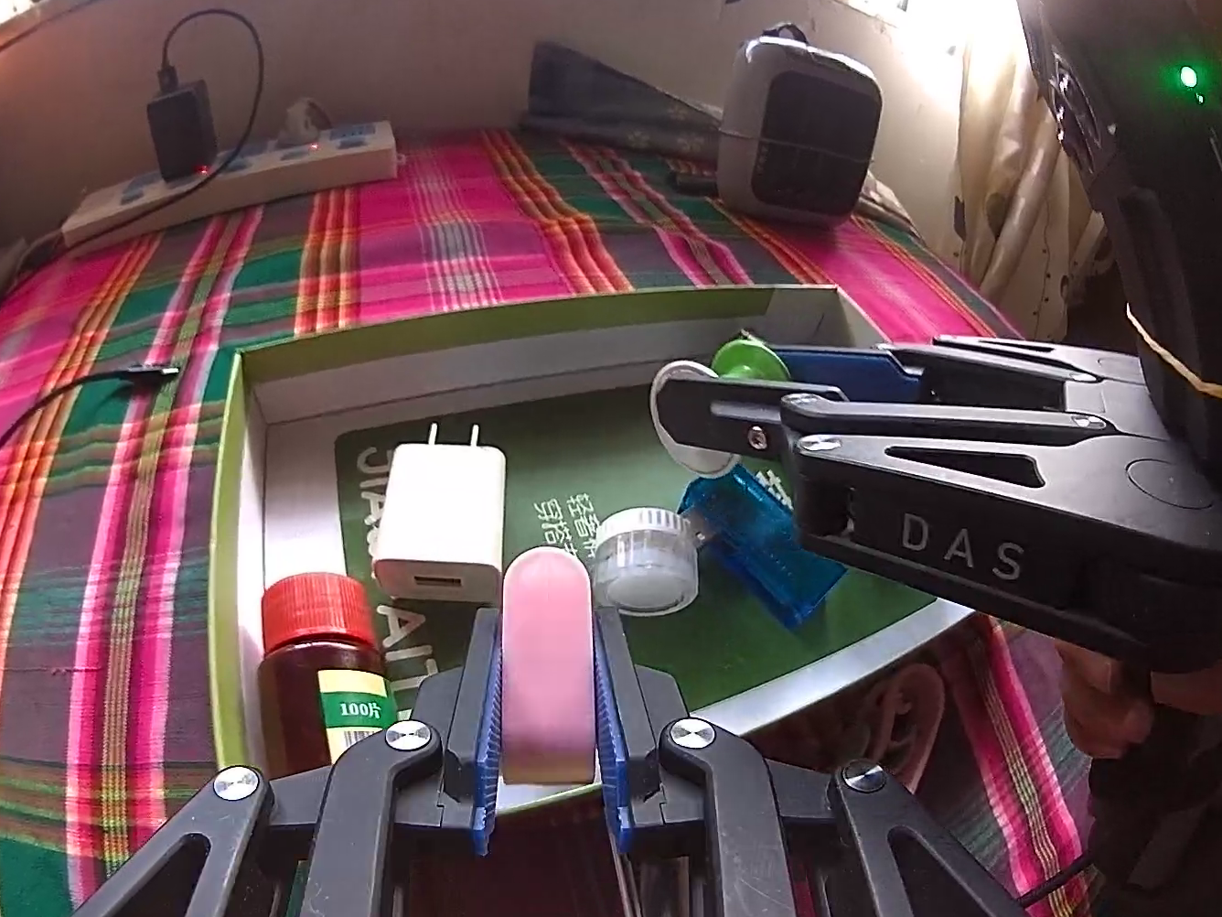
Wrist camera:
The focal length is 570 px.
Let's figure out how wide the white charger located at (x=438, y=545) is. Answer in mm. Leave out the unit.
32

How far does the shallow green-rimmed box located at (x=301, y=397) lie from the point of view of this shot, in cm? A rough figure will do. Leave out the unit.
18

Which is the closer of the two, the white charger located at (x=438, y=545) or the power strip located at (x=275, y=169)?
white charger

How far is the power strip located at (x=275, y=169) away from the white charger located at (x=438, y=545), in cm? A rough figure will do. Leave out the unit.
31

